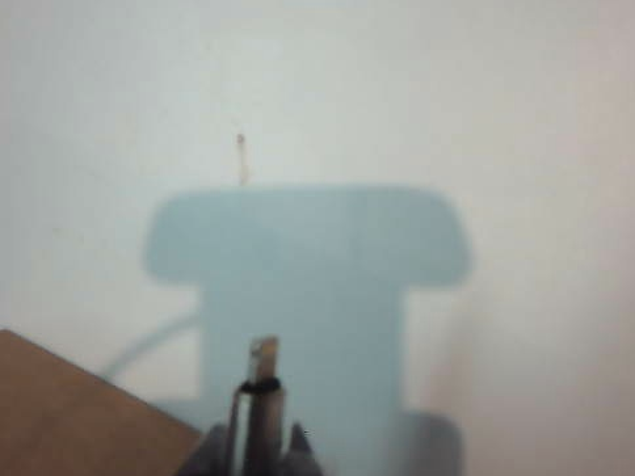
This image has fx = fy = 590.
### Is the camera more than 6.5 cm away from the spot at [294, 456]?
yes

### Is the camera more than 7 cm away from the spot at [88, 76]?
yes

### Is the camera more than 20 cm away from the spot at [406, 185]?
no

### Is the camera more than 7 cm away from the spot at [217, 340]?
yes

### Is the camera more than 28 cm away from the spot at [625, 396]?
no

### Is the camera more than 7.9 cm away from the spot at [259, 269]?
yes

